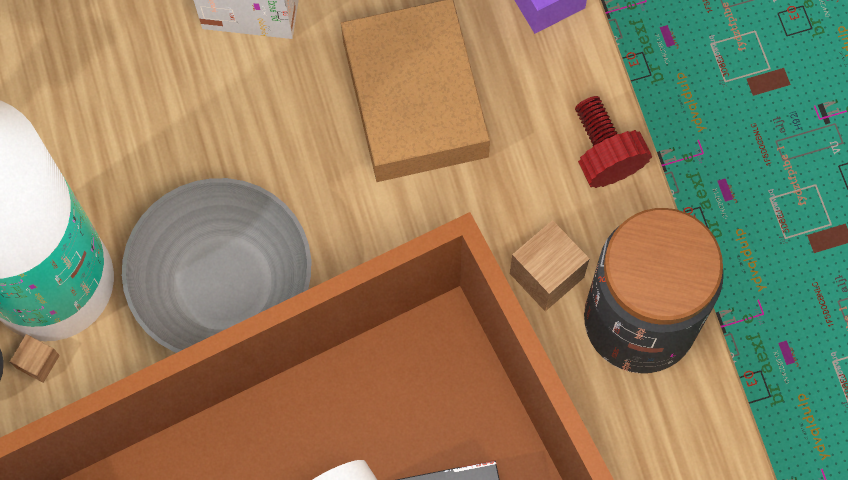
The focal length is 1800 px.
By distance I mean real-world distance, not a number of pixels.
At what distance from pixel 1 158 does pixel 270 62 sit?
0.34 meters

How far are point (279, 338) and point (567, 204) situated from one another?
9.51 inches

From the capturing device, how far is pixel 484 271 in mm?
1124

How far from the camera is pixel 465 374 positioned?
1.22 meters

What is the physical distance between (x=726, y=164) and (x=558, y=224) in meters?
0.78

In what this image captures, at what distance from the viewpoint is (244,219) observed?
1247mm

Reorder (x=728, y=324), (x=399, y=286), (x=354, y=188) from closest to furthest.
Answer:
(x=399, y=286) < (x=354, y=188) < (x=728, y=324)

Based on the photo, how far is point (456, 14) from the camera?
1268 millimetres

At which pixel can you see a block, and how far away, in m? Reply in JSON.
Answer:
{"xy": [548, 265], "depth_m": 1.202}

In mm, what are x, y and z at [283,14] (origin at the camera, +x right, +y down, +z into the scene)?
(-98, -158, 1261)

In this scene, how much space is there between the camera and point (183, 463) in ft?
3.96

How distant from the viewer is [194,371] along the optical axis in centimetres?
112.2

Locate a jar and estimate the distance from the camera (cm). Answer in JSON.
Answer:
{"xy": [653, 290], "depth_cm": 110.1}

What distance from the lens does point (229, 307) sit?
1.24 m

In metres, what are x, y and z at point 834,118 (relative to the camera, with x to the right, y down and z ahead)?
(0.458, -0.135, 2.008)

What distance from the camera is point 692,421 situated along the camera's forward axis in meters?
1.22

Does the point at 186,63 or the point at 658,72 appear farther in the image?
the point at 658,72

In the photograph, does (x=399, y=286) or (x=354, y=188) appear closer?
(x=399, y=286)

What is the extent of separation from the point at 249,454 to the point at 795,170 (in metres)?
0.97
